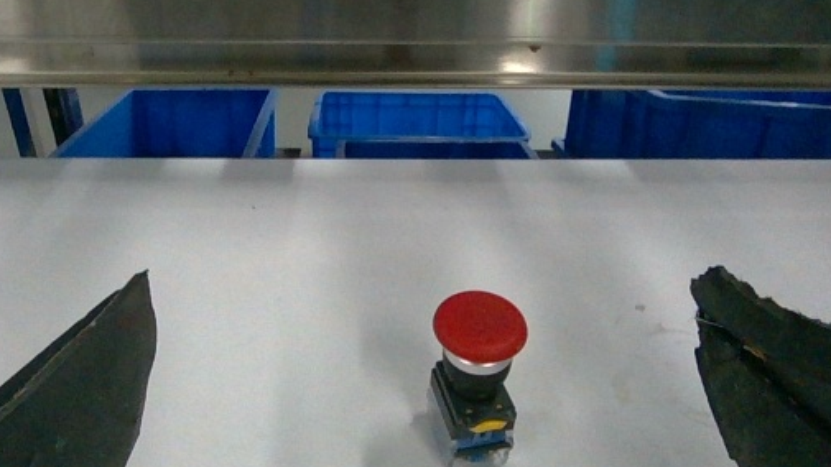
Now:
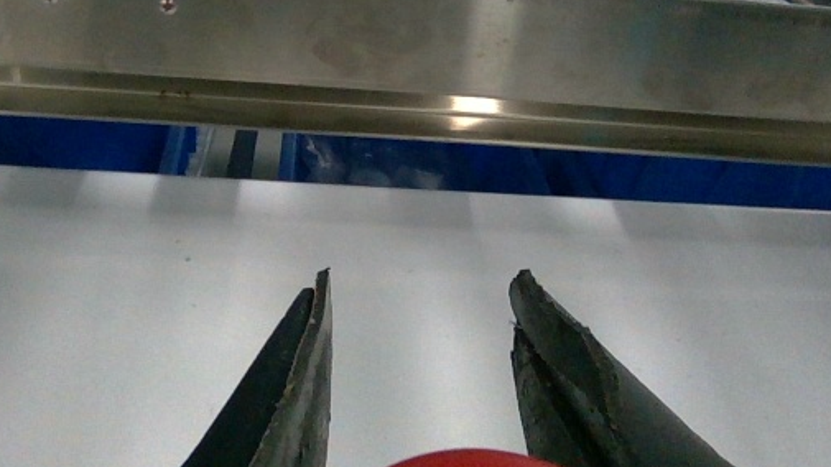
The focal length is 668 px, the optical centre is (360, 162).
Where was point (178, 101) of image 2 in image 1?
[249, 69]
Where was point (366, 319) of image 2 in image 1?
[410, 242]
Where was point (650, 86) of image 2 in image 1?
[629, 23]
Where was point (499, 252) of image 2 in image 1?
[525, 197]
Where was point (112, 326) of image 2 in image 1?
[195, 253]
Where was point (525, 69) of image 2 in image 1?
[522, 16]
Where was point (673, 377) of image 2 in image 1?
[693, 272]
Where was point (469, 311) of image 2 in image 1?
[502, 235]
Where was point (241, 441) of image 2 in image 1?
on the gripper
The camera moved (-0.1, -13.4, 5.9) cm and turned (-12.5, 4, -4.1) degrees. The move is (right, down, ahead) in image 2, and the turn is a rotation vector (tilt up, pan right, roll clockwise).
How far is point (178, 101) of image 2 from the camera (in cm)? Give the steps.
Match in image 1: (249, 69)
Lens distortion: small
With the camera's turn undone = (249, 69) rotated by (12.5, -4, 4.1) degrees = (205, -100)
Disparity in y = -100 - 101 = -201 px
Pixels from centre = -100 - 162 = -262 px
Depth = (focal length × move down - pixels from centre × move ahead) / disparity = (668 × (-13.4) - (-262) × 5.9) / (-201) = (-8951.2 - (-1545.8)) / (-201) = -7405.4 / (-201) = 36.8 cm
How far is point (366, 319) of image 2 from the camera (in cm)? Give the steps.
Match in image 1: (410, 242)
Lens distortion: small
With the camera's turn undone = (410, 242) rotated by (12.5, -4, 4.1) degrees = (362, 97)
Disparity in y = 97 - 319 = -222 px
Pixels from centre = 97 - 162 = -65 px
Depth = (focal length × move down - pixels from centre × move ahead) / disparity = (668 × (-13.4) - (-65) × 5.9) / (-222) = (-8951.2 - (-383.5)) / (-222) = -8567.7 / (-222) = 38.6 cm
